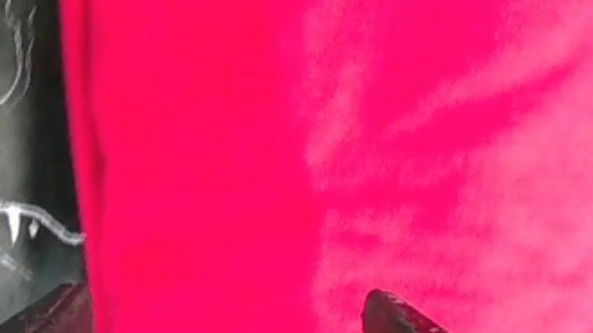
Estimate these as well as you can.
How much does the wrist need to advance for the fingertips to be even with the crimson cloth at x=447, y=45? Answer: 5.9 cm
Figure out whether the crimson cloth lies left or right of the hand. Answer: Right
